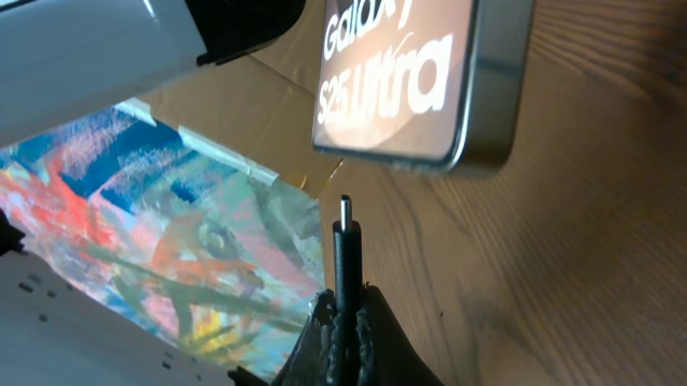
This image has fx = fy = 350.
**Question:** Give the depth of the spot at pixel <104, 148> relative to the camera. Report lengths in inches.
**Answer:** Approximately 29.5 inches.

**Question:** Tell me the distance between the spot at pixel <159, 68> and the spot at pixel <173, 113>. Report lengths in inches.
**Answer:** That's roughly 23.2 inches.

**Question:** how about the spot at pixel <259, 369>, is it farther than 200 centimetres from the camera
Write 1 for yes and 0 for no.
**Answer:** 0

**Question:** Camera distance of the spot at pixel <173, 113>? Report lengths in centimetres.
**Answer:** It's about 70.2 centimetres away.

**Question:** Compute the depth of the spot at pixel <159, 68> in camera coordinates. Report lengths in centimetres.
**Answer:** Around 17.5 centimetres.

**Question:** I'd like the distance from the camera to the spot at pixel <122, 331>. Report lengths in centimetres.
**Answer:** Looks like 24.8 centimetres.

